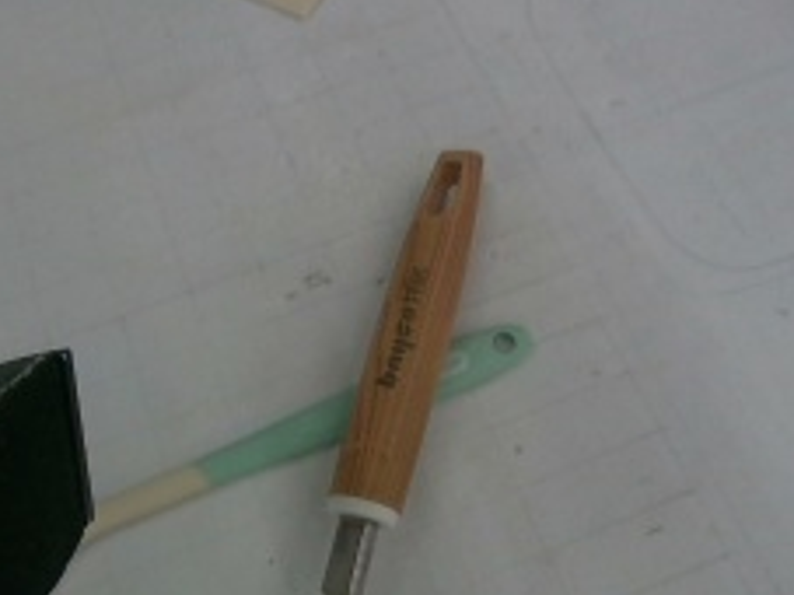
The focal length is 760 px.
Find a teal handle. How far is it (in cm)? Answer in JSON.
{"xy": [491, 351], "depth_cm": 23.2}
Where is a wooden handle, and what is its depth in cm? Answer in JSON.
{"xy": [417, 320], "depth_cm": 21.6}
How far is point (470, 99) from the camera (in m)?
0.273
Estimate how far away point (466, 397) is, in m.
0.233
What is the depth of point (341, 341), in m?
0.241
